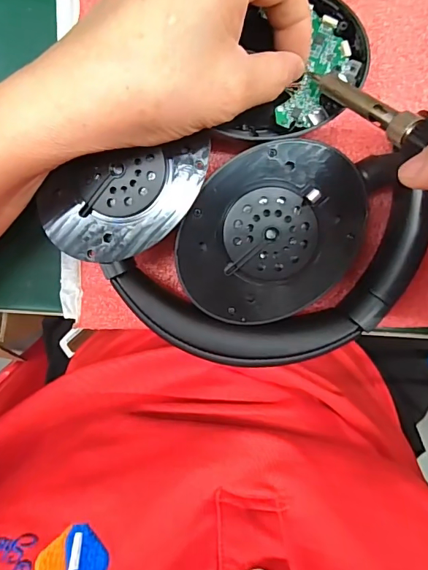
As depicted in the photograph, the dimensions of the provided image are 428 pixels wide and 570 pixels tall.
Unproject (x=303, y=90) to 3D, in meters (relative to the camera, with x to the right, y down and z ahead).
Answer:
(0.041, -0.092, 0.203)

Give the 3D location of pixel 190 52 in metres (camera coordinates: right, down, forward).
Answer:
(-0.008, -0.080, 0.142)

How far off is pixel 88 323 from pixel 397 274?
15.0cm

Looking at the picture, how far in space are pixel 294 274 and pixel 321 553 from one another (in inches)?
4.72

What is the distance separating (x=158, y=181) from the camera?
0.620 feet

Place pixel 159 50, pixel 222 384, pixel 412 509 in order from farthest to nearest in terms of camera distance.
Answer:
pixel 222 384, pixel 412 509, pixel 159 50

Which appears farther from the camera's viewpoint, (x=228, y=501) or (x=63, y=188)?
(x=228, y=501)

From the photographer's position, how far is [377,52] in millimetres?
217

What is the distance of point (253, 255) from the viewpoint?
202 mm

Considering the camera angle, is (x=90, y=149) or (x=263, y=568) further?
(x=263, y=568)

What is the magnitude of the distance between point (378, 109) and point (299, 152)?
36 mm

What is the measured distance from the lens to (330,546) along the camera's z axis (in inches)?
8.64

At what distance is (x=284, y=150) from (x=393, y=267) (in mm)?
72

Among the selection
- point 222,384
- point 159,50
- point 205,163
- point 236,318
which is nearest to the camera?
point 159,50

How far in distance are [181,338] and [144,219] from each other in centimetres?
5.7

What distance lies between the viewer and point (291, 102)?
0.20 meters

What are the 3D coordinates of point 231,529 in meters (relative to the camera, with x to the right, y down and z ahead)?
(0.006, 0.103, 0.213)

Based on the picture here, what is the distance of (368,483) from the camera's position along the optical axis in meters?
0.25

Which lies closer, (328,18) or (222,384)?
(328,18)

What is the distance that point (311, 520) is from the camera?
8.98 inches

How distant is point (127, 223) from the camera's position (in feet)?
0.64

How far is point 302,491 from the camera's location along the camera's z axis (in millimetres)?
239
